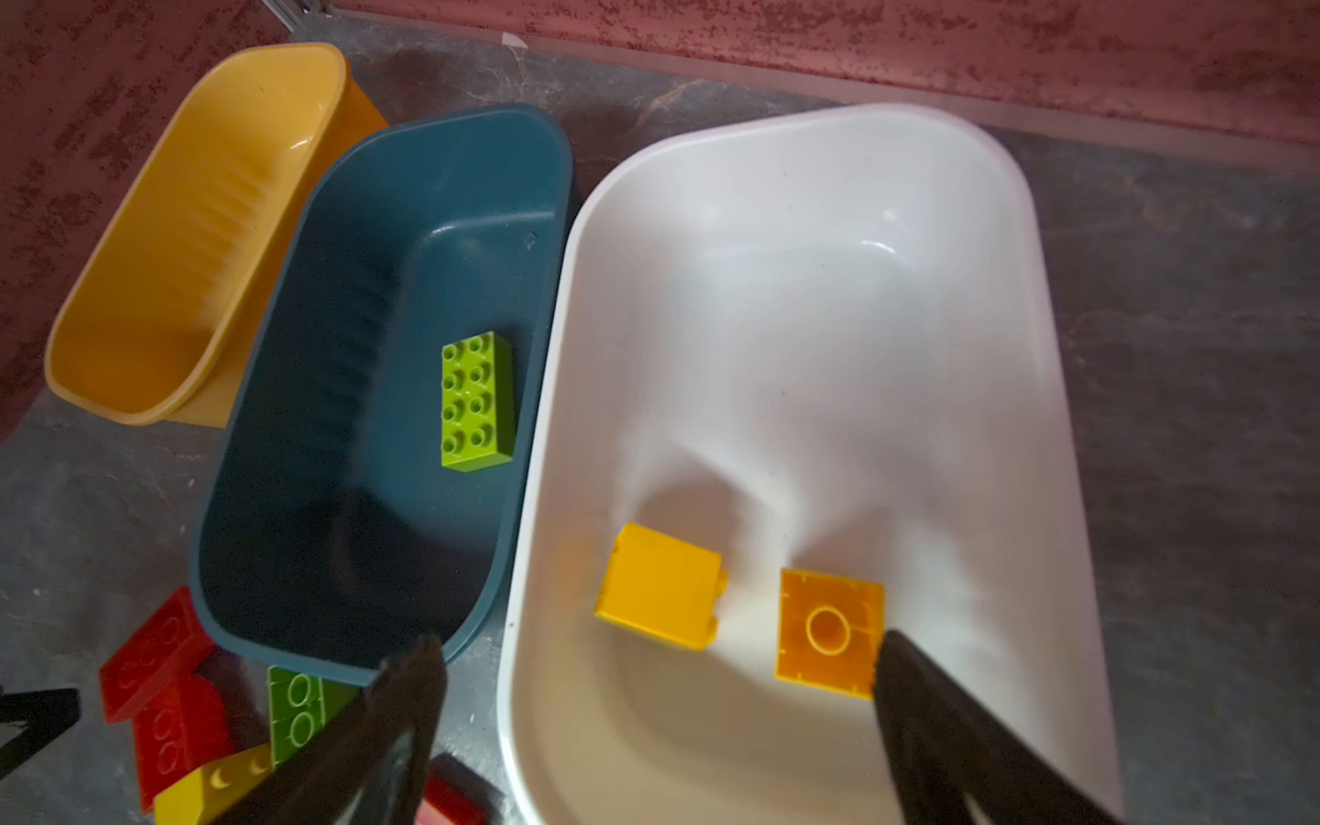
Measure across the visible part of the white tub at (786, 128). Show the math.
True size ≈ 16.4 cm
Edge pixels: (527, 486), (1074, 452)
Size in the image = √((1074 − 527)² + (486 − 452)²) = 548 px
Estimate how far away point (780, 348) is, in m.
0.220
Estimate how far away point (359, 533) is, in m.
0.260
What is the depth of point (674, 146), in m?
0.192
